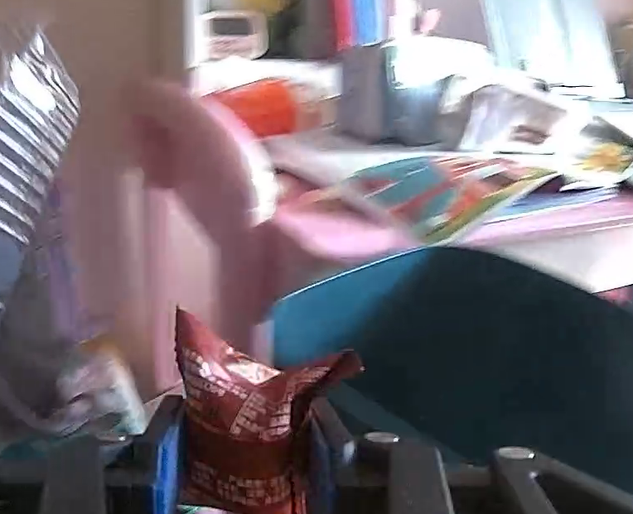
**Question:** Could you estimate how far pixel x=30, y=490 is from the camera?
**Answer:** The camera is separated from pixel x=30, y=490 by 7.6 cm.

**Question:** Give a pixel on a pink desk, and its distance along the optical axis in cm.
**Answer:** x=343, y=231, 46.7 cm

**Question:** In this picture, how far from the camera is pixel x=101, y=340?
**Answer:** Along the camera's viewing axis, pixel x=101, y=340 is 96.6 cm out.

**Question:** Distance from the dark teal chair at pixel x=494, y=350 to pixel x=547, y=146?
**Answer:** Measured point to point, pixel x=547, y=146 and the dark teal chair at pixel x=494, y=350 are 30.2 cm apart.

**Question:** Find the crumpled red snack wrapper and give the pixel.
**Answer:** x=245, y=424

